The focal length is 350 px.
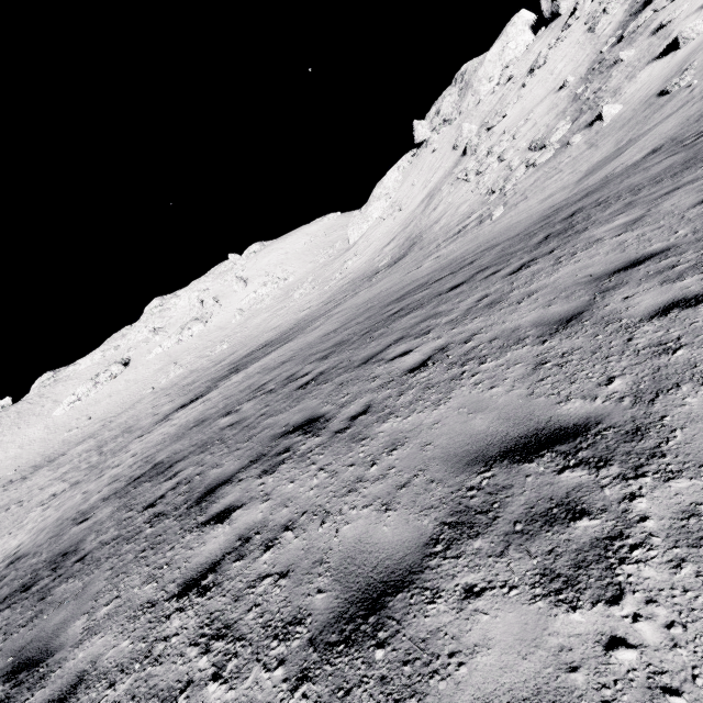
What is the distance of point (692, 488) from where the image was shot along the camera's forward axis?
1945mm

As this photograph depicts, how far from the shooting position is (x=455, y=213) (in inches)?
1139

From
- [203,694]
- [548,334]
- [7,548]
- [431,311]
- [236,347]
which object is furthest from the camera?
[236,347]

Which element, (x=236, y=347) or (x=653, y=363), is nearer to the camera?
(x=653, y=363)

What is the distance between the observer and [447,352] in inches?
229

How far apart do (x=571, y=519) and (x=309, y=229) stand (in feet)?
245

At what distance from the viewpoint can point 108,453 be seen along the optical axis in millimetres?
26953

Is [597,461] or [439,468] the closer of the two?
[597,461]

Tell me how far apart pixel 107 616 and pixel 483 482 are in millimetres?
4324

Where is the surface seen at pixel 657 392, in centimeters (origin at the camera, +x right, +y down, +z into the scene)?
(235, 32, 270)

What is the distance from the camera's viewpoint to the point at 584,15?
2861cm

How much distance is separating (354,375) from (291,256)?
197 ft

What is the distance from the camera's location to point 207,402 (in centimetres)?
1838

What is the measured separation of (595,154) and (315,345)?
1608cm

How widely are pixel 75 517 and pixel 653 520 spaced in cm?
1412

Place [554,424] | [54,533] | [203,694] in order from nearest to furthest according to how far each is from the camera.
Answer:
[203,694] → [554,424] → [54,533]

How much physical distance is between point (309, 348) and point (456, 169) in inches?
1206

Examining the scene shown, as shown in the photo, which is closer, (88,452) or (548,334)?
(548,334)

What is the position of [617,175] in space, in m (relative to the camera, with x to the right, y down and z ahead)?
(9.14, -6.05, 12.06)

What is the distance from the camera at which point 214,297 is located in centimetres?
6769

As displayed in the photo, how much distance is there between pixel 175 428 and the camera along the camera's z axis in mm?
16016

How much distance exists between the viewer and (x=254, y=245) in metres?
74.8

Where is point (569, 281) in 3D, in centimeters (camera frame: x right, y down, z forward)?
(365, -117, 589)
